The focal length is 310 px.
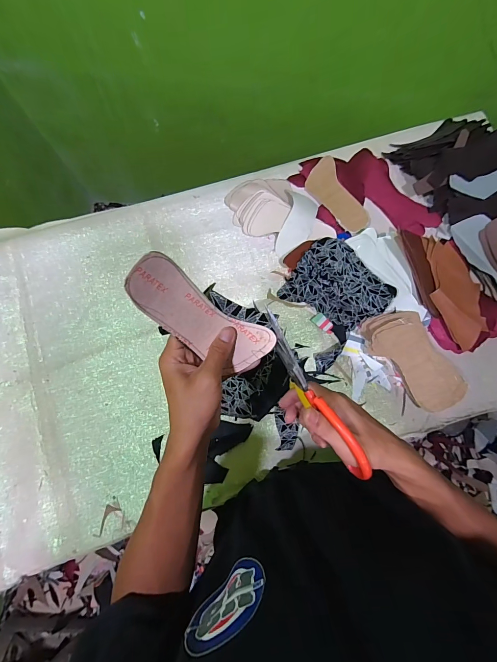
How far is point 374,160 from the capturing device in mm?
668

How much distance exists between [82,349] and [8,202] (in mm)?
679

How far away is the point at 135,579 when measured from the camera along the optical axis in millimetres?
310

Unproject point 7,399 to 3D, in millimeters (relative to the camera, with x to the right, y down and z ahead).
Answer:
(-433, 123, 566)

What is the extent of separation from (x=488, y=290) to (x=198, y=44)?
0.910m

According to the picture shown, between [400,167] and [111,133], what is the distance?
35.34 inches

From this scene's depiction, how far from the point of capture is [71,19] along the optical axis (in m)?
0.749

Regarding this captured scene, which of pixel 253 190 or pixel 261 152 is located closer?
pixel 253 190

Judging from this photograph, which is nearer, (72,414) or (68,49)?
(72,414)

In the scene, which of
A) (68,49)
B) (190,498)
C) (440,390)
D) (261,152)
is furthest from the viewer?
(261,152)

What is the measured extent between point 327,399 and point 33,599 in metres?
1.414

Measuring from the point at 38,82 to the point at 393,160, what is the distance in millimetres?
958

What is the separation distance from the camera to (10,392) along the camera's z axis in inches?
22.33

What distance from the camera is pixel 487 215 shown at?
0.599 meters

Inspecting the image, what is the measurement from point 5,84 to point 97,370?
881 millimetres

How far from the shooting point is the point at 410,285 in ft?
1.894

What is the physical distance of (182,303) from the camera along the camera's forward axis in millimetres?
303

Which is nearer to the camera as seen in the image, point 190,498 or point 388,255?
point 190,498

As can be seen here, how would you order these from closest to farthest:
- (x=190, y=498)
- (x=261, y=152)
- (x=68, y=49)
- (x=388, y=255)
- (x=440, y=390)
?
(x=190, y=498) < (x=440, y=390) < (x=388, y=255) < (x=68, y=49) < (x=261, y=152)

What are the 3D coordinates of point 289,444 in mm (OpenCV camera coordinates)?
(74, 202, 561)

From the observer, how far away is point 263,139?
100.0 centimetres

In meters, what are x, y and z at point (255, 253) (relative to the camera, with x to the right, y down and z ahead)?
(0.014, -0.157, 0.633)

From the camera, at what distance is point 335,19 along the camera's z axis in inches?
29.25
